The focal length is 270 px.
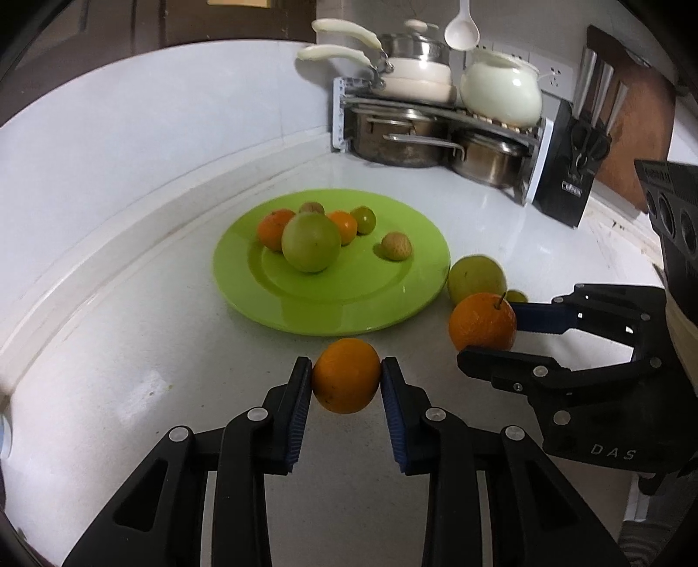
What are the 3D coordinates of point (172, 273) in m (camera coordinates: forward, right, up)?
(0.236, -0.181, 0.024)

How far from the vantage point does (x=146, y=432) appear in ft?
0.410

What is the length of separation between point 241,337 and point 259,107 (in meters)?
0.361

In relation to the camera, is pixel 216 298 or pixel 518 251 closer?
pixel 216 298

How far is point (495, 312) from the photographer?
12.6 cm

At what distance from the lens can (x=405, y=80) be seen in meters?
0.350

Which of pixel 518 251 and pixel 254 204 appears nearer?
pixel 518 251

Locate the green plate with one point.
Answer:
(244, 279)

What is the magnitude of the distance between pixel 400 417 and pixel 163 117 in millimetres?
374

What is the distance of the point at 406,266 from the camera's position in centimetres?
23.4

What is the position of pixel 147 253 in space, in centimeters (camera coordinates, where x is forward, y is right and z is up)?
(26.2, -24.7, 5.3)

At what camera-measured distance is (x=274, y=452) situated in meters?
0.065

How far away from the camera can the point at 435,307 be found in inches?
8.26

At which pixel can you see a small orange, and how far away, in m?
(346,376), 0.106 m

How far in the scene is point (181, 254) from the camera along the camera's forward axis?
0.259 metres

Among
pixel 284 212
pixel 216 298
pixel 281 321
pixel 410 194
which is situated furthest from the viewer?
pixel 410 194

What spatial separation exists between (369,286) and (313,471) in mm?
146

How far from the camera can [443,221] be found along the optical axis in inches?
12.38

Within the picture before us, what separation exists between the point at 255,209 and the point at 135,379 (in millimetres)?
218
